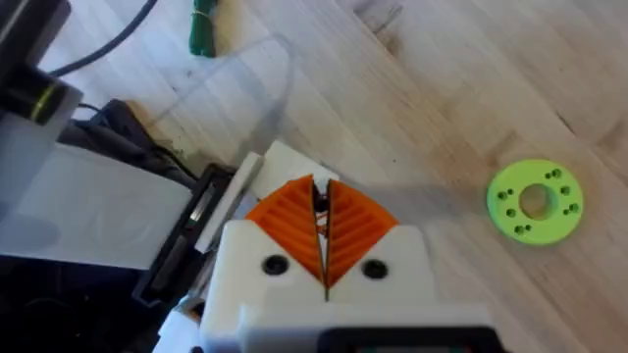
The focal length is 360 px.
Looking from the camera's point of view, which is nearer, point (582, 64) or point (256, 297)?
point (256, 297)

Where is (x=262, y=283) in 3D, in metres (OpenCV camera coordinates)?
(-0.020, 0.040, 0.128)

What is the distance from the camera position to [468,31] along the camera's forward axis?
39.8 cm

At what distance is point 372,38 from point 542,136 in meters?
0.213

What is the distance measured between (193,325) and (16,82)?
0.556ft

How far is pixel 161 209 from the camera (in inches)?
8.28

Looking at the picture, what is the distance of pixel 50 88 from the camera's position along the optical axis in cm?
13.9

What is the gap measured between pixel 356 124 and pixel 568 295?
28.7 centimetres

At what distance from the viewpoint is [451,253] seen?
15.39 inches

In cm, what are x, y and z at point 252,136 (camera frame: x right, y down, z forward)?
(-7.7, -4.1, 42.4)

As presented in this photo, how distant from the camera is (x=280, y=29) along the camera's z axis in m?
0.426

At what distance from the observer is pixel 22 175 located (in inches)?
5.85

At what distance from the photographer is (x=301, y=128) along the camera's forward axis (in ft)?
1.368

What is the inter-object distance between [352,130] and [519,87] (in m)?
0.186

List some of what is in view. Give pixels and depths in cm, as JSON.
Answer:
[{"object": "green disc", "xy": [536, 200], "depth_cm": 37.8}]

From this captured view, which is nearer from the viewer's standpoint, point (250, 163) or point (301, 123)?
point (250, 163)

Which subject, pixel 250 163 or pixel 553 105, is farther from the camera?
pixel 553 105

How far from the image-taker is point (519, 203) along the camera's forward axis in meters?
0.380
